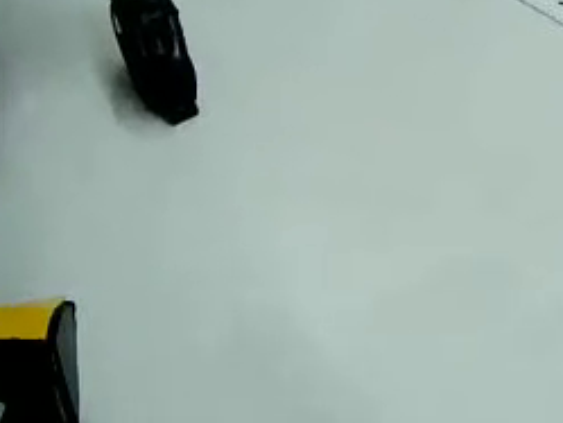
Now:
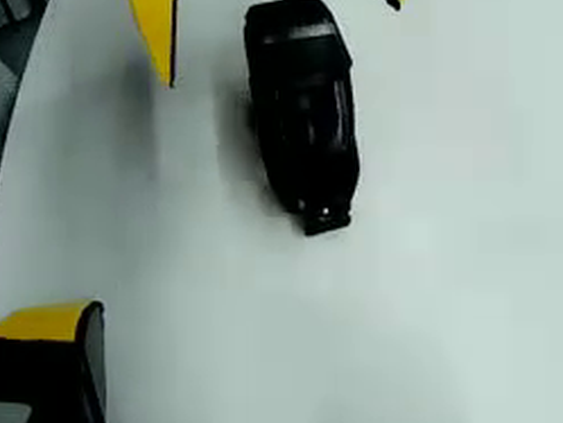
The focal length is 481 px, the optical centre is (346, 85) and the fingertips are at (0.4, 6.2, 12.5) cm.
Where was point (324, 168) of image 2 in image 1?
[173, 73]
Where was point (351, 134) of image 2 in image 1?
[185, 52]
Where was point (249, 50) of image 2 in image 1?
[115, 15]
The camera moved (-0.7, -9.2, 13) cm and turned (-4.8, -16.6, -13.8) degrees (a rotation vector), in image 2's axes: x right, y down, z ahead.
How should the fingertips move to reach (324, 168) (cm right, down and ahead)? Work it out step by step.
In image 1: (173, 73)
Lens distortion: small
Corrected for the turn = (173, 73) rotated by (4.8, 16.6, 13.8) degrees = (329, 12)
Parallax in y = 12 - 168 = -156 px
Pixels from centre = 12 - 85 = -73 px
Depth = (focal length · move down - pixels from centre · move ahead) / parallax = (481 · (-9.2) - (-73) · 13) / (-156) = (-4425.2 - (-949)) / (-156) = -3476.2 / (-156) = 22.3 cm
Right of the camera = (x - centre x) · depth / focal length = (324 - 346) · 22.3 / 481 = -1.0 cm
Down from the camera = (y - centre y) · depth / focal length = (168 - 85) · 22.3 / 481 = 3.8 cm
From the fingertips = (right, down, depth) - fingertips = (-1.0, 3.8, 22.3) - (0.4, 6.2, 12.5) = (-1.4, -2.4, 9.8) cm
Between the fingers? no
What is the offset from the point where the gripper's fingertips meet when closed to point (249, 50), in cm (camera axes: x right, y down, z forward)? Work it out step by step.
In image 1: (115, 15)
Lens distortion: too large to triangulate
Estimated depth ≈ 21.5 cm
Right of the camera = (x - centre x) · depth / focal length = (249 - 346) · 21.5 / 481 = -4.3 cm
Down from the camera = (y - centre y) · depth / focal length = (50 - 85) · 21.5 / 481 = -1.6 cm
From the fingertips = (right, down, depth) - fingertips = (-4.3, -1.6, 21.5) - (0.4, 6.2, 12.5) = (-4.7, -7.8, 9.0) cm
Between the fingers? no
